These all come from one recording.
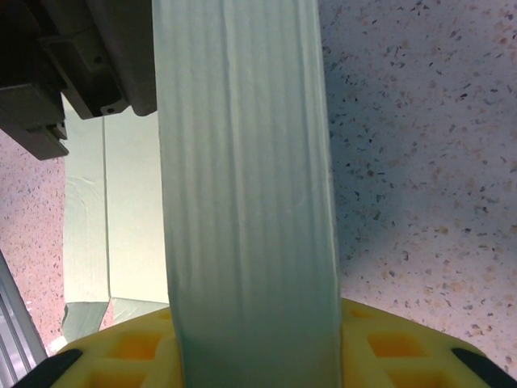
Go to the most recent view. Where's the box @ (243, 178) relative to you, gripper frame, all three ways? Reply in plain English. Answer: Head 5 mm to the left, 46 mm up and 5 mm back.
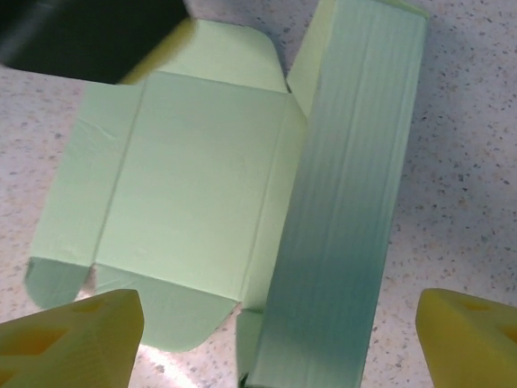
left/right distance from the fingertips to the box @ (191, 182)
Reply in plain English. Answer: 57 mm to the left, approximately.
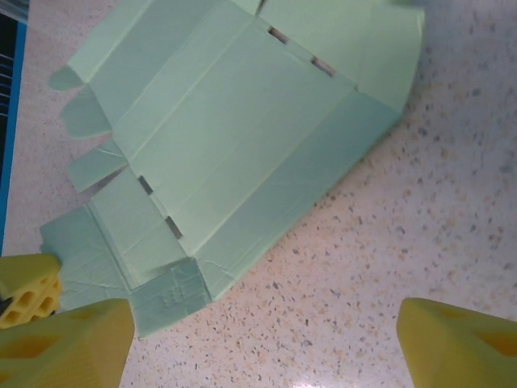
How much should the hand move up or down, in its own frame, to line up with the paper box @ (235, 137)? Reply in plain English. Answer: Should be 10 mm up.
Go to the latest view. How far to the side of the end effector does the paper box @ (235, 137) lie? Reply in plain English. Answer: It's 20 mm to the left.
